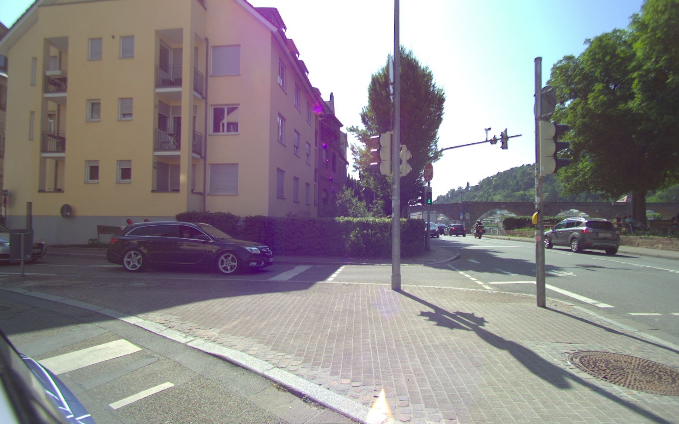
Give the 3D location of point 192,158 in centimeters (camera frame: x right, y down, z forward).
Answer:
(-660, -235, 1640)

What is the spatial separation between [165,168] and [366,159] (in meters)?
13.6

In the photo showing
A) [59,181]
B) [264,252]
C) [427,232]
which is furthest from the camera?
[59,181]

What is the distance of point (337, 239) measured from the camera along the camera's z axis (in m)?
14.3

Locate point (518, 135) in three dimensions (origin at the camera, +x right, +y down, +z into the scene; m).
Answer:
(8.31, -3.31, 15.93)

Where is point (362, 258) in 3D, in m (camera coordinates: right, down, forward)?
(1.14, 1.89, 14.25)

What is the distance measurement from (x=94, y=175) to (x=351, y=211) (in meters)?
13.5

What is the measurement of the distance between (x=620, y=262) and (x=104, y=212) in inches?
834

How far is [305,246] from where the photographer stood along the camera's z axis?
1451cm

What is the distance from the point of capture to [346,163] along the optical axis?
121 ft

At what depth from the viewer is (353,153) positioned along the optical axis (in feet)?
83.7

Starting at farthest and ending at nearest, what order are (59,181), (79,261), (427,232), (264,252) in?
(59,181) > (427,232) > (79,261) > (264,252)

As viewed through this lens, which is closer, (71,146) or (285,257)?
(285,257)

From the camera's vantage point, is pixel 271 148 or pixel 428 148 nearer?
pixel 271 148

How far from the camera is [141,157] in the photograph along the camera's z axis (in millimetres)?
15796

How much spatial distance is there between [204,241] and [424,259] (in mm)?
8535

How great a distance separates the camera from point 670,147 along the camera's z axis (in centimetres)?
2555

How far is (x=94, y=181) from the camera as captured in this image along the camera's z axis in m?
17.7

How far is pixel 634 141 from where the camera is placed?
25.3 meters

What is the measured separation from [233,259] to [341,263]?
14.8 feet

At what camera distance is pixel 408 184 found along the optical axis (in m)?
18.6

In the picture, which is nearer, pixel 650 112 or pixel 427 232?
pixel 427 232

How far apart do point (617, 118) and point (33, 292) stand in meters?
30.8
